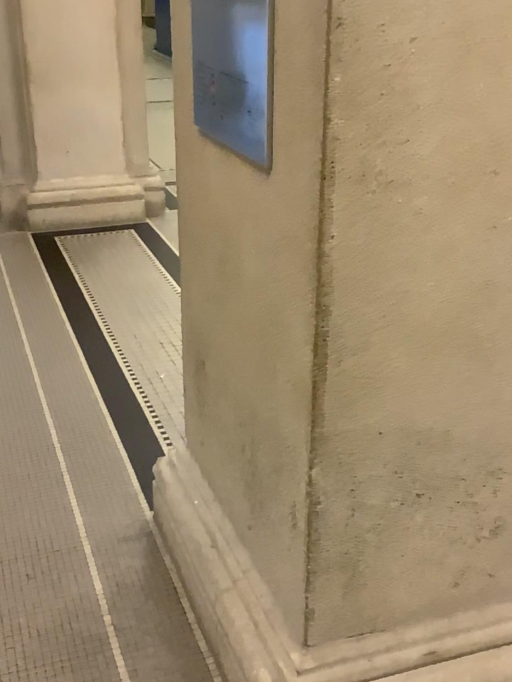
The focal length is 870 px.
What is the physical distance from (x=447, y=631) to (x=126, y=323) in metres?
2.37

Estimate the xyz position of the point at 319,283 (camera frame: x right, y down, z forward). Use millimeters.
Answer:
(103, -94, 1428)

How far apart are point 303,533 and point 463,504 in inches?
12.6

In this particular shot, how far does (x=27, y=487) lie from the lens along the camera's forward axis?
270 centimetres

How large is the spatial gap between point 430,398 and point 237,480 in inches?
22.6

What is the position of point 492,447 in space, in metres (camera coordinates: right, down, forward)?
(0.44, 0.20, 1.66)

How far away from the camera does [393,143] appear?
1.34m

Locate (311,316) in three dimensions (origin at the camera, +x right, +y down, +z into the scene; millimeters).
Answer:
(92, -42, 1463)

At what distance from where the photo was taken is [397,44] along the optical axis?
1.27m

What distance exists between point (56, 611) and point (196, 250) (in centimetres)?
98

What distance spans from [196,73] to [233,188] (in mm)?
332

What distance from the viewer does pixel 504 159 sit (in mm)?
1414

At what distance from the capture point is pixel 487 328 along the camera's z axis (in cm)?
154

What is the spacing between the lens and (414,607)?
5.75 ft

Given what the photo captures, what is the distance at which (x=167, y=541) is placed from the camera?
241 centimetres

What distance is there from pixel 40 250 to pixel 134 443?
212 centimetres

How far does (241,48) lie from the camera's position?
152 centimetres

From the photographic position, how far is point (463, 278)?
4.87 feet
